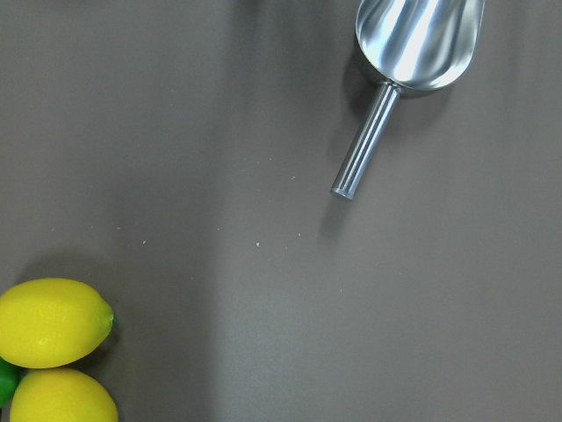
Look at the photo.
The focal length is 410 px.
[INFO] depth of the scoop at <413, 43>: 33.1 cm.
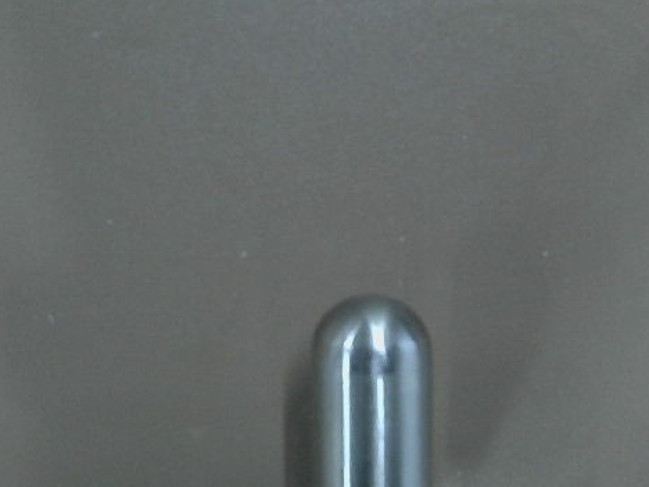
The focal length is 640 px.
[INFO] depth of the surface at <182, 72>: 15.7 cm.
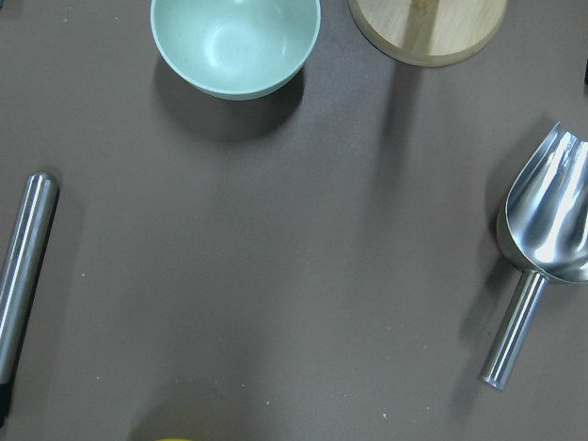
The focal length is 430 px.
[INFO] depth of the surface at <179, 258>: 37.3 cm.
